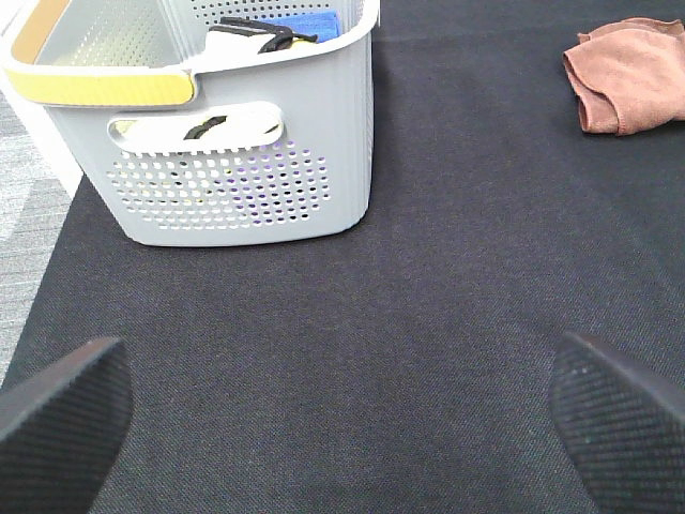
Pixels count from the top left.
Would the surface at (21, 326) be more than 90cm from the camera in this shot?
no
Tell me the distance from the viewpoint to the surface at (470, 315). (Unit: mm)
404mm or so.
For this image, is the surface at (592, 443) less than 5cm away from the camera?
no
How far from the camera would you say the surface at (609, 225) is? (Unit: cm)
The camera is 45.0cm from the surface at (609, 225).
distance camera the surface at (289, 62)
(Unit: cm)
31.7cm.
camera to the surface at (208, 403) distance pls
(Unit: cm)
I'd say 37.9cm.
